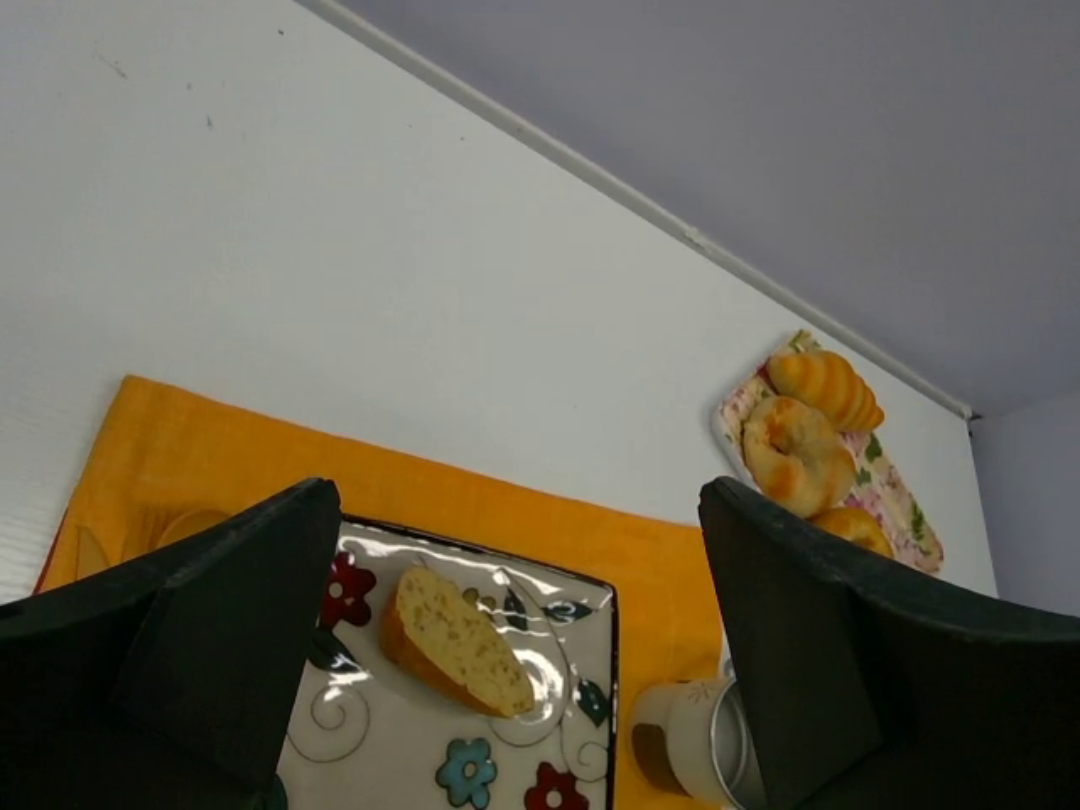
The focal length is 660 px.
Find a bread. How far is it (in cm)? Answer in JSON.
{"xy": [436, 637], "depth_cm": 33.5}
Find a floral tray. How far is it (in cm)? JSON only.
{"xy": [377, 741], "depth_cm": 33.3}
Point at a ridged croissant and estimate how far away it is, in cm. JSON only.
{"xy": [822, 380], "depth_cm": 61.2}
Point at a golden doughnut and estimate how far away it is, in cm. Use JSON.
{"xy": [853, 523], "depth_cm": 58.4}
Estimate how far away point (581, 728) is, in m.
0.395
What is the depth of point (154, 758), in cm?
8.0
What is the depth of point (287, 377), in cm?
37.7
